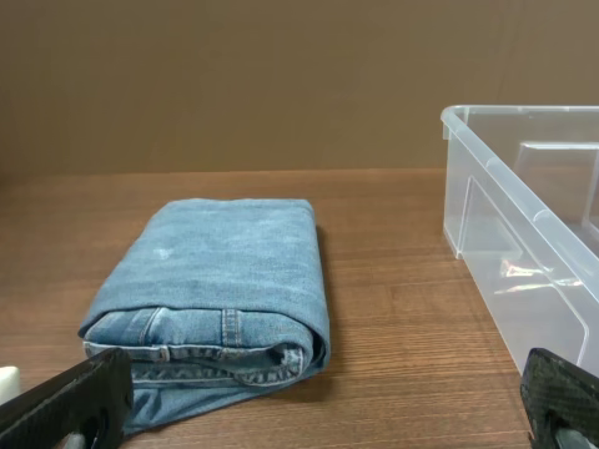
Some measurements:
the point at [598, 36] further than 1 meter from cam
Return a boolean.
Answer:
false
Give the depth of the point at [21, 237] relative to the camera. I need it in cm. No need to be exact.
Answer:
48 centimeters
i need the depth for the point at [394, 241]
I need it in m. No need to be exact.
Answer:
0.44 meters
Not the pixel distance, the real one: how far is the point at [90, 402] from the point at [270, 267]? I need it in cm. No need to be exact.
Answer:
26 centimeters
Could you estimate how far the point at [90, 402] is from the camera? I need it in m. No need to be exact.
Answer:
0.08 meters
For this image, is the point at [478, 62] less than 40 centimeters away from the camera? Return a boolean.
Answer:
false
